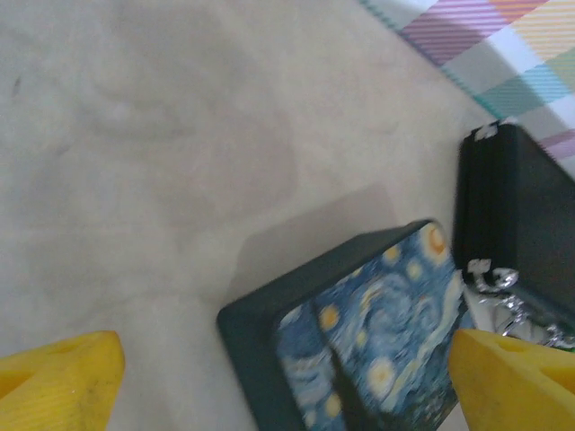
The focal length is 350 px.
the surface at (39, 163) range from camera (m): 0.20
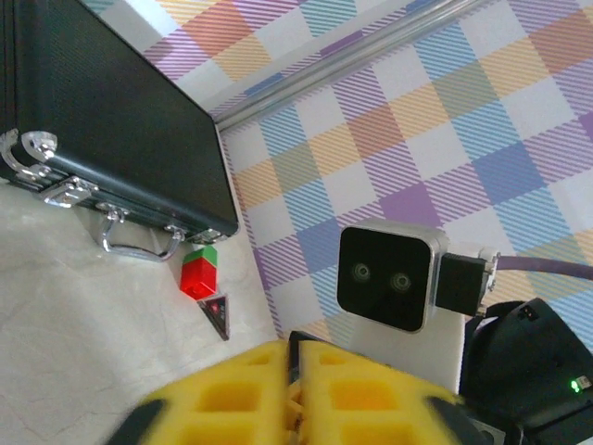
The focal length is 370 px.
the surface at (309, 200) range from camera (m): 0.75
